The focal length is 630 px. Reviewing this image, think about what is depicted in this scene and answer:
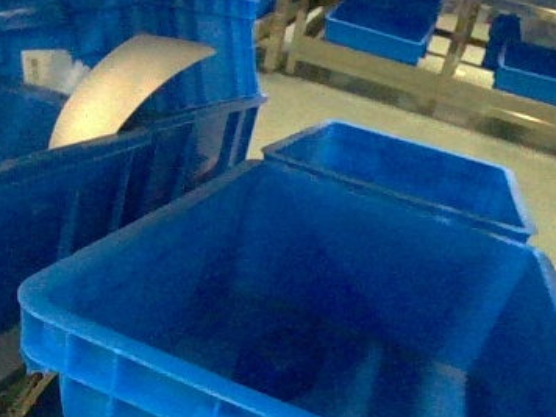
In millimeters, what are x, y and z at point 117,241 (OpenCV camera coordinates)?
(-102, 21, 399)

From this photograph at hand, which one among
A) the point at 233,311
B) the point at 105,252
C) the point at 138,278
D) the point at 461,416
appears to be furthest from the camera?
the point at 233,311

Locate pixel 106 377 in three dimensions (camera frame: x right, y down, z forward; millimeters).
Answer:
(-81, 80, 292)

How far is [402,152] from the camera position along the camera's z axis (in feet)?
3.468

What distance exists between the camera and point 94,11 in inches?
29.11

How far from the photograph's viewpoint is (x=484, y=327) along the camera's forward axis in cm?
65.4

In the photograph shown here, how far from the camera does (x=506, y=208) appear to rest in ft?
2.845

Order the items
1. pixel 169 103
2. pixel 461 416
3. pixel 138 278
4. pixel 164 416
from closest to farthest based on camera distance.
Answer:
pixel 164 416, pixel 138 278, pixel 461 416, pixel 169 103

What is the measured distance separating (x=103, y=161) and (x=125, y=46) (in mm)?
168

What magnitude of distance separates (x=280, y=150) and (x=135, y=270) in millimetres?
395

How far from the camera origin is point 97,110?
66.8cm

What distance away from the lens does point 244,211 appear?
2.240 feet

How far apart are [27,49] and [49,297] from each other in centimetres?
55.4

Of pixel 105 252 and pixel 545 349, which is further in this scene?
pixel 545 349

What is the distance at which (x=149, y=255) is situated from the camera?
446mm

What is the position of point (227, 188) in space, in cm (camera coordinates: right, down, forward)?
(-4.8, -1.9, 59.3)

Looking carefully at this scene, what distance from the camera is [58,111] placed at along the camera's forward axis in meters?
0.710

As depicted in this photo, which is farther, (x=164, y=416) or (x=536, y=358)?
(x=536, y=358)

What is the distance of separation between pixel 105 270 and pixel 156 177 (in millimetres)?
407

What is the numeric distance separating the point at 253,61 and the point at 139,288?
2.300 ft

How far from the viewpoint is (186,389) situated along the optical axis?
0.282 m

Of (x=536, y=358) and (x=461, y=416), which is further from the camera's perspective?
(x=461, y=416)
